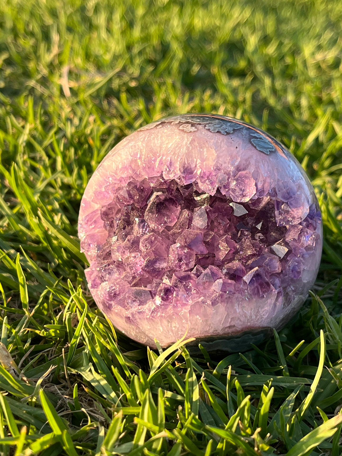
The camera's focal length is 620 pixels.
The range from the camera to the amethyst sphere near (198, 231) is 0.229 metres.
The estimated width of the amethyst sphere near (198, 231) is 0.090 metres.
